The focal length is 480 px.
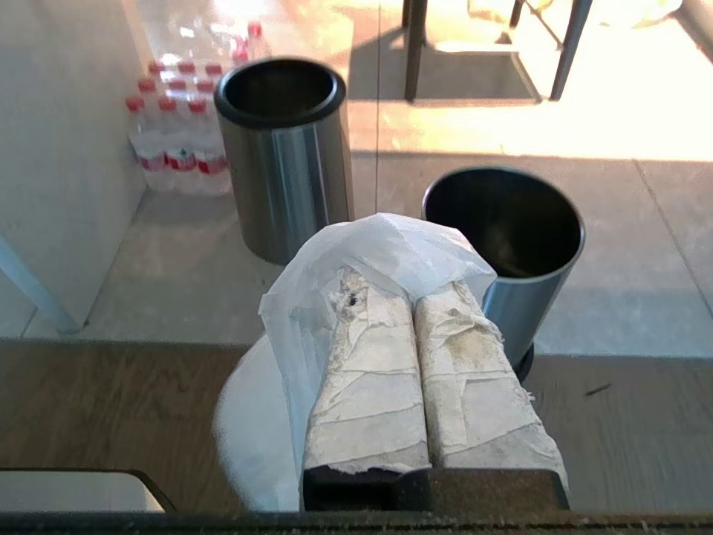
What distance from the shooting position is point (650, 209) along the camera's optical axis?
1067mm

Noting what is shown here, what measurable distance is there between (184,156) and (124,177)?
0.131m

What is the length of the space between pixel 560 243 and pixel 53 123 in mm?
806

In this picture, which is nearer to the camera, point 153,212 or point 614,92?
point 153,212

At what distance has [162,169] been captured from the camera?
1046 mm

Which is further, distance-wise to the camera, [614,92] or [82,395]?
[614,92]

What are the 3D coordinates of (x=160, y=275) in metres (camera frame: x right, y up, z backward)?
(-0.389, -0.016, -0.952)

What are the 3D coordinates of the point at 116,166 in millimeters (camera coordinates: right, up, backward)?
(-486, 205, -974)

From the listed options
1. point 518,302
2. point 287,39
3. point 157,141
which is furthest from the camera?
point 287,39

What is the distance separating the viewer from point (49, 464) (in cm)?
73.8

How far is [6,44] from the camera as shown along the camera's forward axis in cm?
68.1

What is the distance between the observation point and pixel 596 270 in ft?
3.141

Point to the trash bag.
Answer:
[331, 275]

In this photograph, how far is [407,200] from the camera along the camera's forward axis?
3.561ft

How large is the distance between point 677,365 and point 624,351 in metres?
0.091

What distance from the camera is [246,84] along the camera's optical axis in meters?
0.836

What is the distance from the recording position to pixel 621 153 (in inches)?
47.09

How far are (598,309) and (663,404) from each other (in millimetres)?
193
